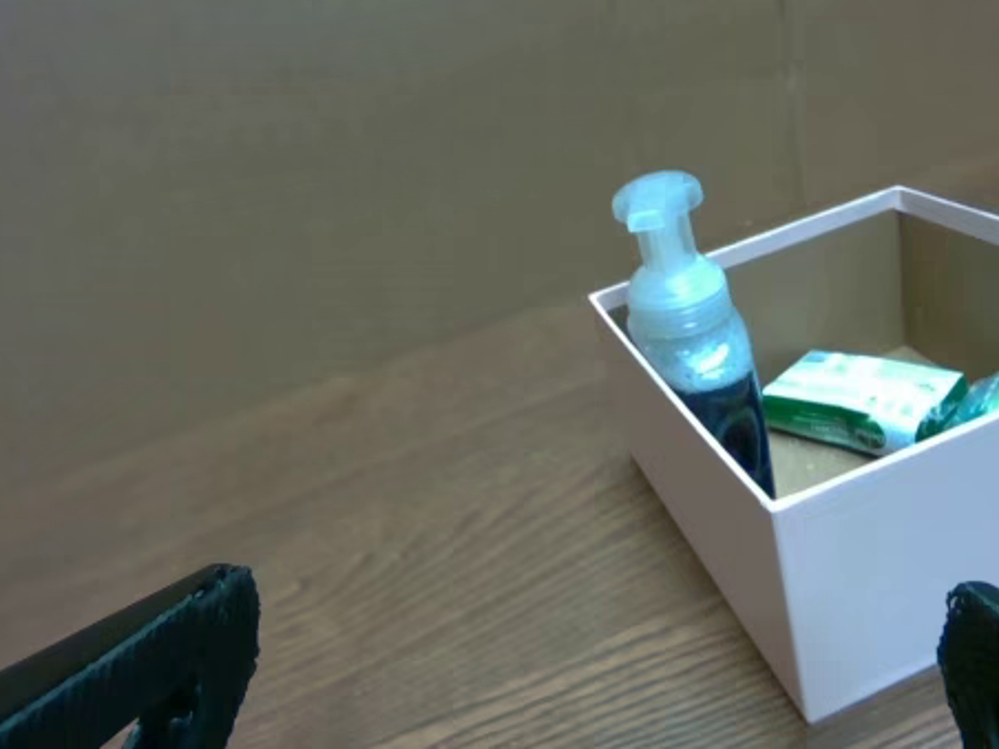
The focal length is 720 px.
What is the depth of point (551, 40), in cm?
54.2
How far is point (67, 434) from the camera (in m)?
0.565
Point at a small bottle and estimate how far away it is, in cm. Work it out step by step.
Pixel: (690, 339)
Edge pixels: (646, 356), (743, 324)
Size in pixels = √((743 - 646)² + (356 - 324)²) = 102 px
Actual size ≈ 4.1 cm
Distance = focal length × actual size / size in pixels = 720 × 4.1 / 102 = 28.9 cm
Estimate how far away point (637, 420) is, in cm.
34.8
